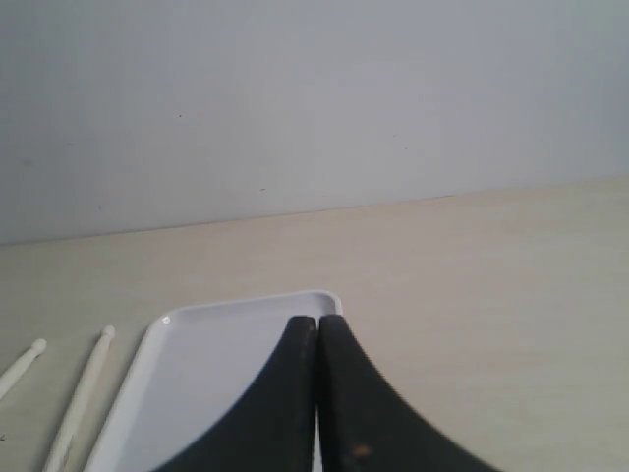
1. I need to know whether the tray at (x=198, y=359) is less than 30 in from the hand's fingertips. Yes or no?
Yes.
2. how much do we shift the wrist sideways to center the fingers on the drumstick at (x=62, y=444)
0.189 m left, approximately.
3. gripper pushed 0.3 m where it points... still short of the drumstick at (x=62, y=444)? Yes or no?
No.
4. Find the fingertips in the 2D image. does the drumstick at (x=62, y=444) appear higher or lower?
The drumstick at (x=62, y=444) is lower in the 2D image.
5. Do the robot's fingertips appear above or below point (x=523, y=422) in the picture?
The robot's fingertips appear above point (x=523, y=422) in the picture.
